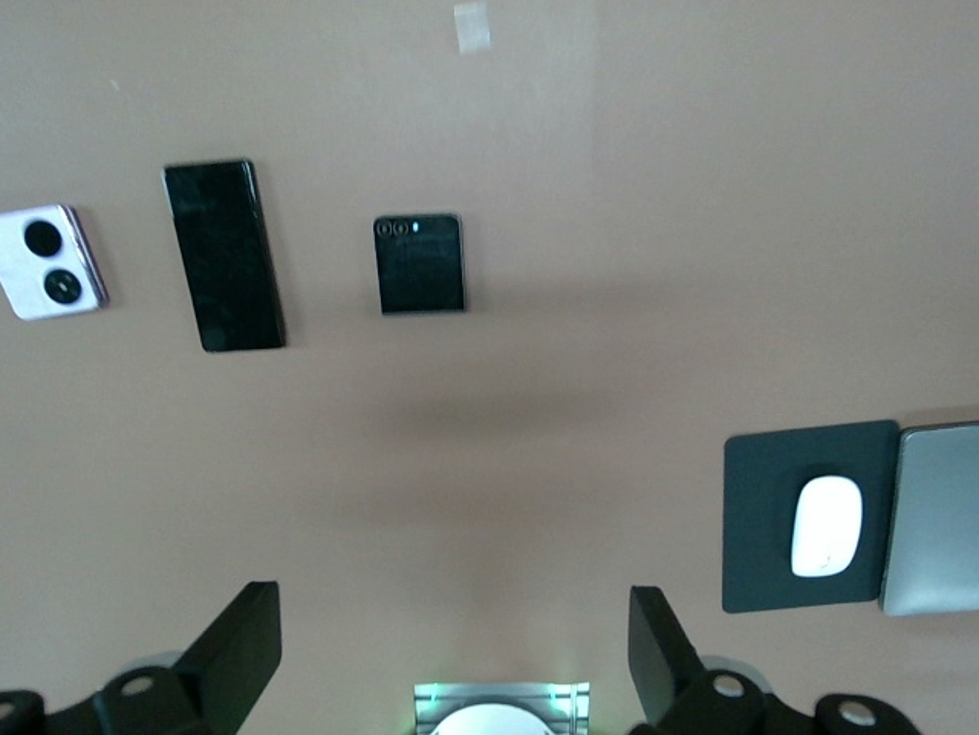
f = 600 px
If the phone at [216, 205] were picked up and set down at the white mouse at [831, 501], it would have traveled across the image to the right.
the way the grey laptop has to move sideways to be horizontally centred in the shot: left.
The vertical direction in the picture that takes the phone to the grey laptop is down.
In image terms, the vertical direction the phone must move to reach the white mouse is down.
